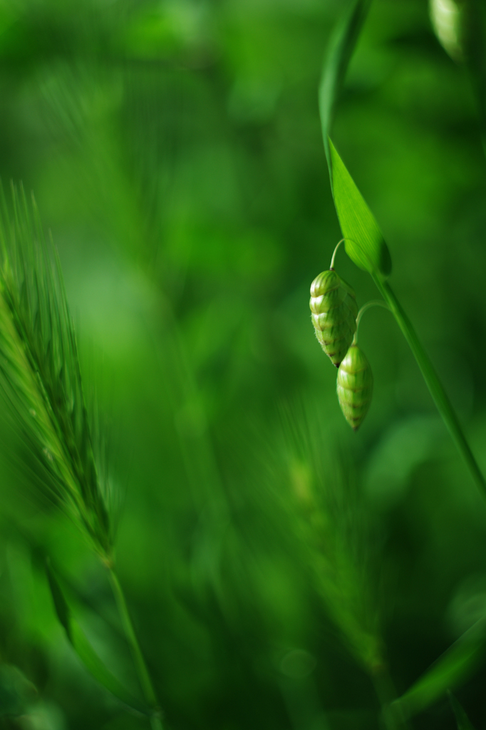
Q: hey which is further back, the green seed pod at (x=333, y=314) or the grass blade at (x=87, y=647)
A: The grass blade is the farther one.
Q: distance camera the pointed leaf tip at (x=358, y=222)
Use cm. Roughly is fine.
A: It's roughly 10 centimeters from the lens.
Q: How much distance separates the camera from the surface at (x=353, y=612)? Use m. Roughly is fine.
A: About 0.15 meters.
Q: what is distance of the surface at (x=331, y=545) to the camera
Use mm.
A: 149 millimeters or so.
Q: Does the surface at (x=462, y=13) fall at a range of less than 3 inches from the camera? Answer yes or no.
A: No.
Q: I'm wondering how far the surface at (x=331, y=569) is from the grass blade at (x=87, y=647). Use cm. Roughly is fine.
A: Somewhere around 5 centimeters.
